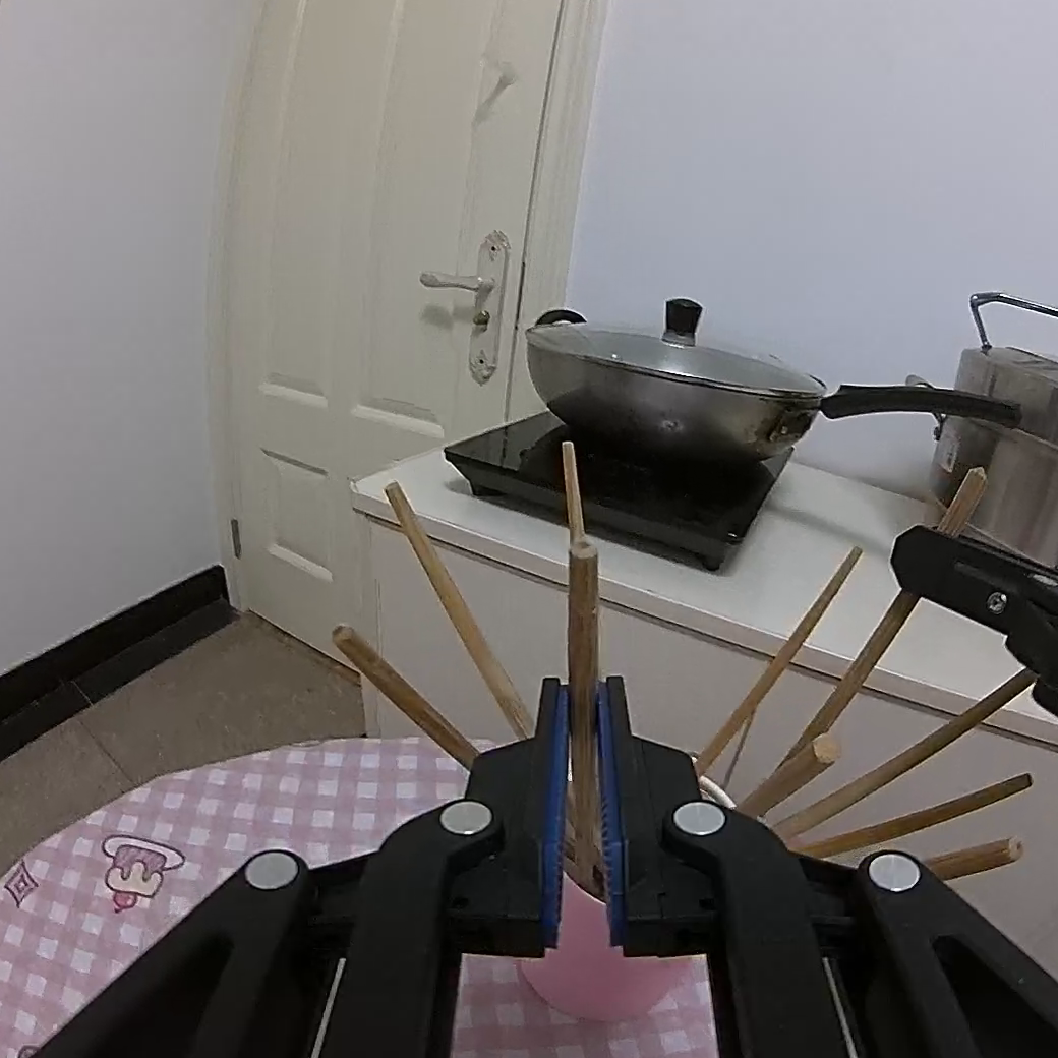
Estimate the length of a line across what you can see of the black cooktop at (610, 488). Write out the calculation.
Real size ≈ 27.5 cm
Endpoints: (453, 465), (759, 510)
Size in the image = sqrt((759 - 453)^2 + (510 - 465)^2) = 309 px
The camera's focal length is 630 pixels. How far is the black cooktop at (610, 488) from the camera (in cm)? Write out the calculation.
Distance from the camera = focal length * real size / size in the image = 630 * 27.5 / 309 = 56.1 cm
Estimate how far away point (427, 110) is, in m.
0.900
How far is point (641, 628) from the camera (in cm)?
47.5
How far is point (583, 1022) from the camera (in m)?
0.223
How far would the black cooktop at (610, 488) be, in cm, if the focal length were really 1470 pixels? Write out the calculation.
Distance from the camera = focal length * real size / size in the image = 1470 * 27.5 / 309 = 130.8 cm
